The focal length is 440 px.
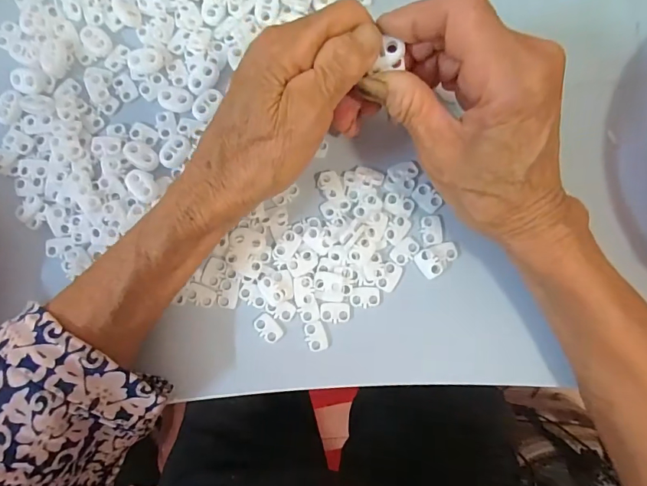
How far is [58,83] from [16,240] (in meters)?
0.10

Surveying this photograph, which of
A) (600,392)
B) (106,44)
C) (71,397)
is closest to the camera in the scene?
(71,397)

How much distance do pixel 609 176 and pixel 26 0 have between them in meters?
0.39

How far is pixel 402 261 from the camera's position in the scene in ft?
0.90

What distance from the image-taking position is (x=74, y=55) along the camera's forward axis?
284 millimetres

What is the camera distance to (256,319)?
0.26 m

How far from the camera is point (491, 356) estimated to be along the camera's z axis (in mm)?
268

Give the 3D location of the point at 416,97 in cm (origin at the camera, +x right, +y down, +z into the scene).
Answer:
(4.3, -6.8, 22.0)

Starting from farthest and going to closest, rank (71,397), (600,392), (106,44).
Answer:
(106,44) > (600,392) > (71,397)

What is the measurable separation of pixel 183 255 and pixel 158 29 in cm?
16.5

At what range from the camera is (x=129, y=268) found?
0.21m

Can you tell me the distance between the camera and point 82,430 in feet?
0.69

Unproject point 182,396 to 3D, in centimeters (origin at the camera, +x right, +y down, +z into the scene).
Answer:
(-8.6, 9.4, 25.3)

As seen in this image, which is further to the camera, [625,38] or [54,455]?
[625,38]

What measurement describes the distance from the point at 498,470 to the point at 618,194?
305mm

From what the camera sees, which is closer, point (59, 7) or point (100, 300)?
point (100, 300)

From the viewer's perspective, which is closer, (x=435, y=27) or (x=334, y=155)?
(x=435, y=27)

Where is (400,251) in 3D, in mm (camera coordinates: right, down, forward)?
(47, 7, 274)

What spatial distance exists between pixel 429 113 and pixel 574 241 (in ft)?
0.31

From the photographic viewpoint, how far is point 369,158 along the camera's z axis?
0.932 ft

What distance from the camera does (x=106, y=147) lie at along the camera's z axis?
10.75 inches

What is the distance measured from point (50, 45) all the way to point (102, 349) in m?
0.20

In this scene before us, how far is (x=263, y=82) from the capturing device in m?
0.20
